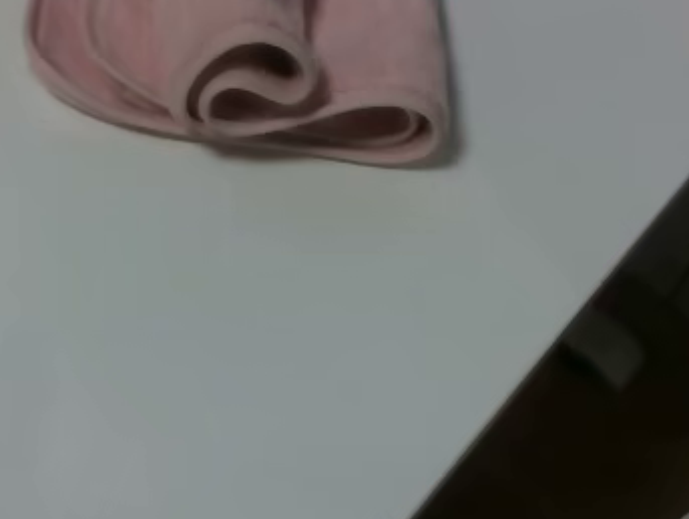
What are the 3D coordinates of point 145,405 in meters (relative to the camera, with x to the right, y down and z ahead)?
(-0.063, 0.046, 0.382)

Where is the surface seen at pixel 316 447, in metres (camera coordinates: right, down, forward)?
(-0.009, 0.059, 0.382)

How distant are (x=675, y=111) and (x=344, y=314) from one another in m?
0.17

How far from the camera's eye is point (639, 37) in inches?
20.01

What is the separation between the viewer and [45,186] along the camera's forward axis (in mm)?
426

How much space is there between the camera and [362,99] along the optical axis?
441mm

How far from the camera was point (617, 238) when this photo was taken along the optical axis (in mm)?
446

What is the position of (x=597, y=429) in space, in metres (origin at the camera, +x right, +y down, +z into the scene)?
(0.218, 0.147, 1.067)

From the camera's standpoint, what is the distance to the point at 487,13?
0.51 meters

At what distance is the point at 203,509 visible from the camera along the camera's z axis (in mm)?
365

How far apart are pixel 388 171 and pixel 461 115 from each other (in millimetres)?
41

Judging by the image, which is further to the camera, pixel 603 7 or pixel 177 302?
pixel 603 7

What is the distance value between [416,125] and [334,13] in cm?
6.2

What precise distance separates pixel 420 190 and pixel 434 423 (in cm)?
9.5

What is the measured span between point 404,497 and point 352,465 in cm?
1.9

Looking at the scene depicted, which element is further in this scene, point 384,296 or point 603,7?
point 603,7

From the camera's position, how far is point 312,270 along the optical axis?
1.388 feet

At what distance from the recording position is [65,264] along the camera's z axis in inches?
16.07

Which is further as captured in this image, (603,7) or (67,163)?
(603,7)

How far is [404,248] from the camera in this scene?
1.423 ft

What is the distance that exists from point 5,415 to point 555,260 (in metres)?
0.20
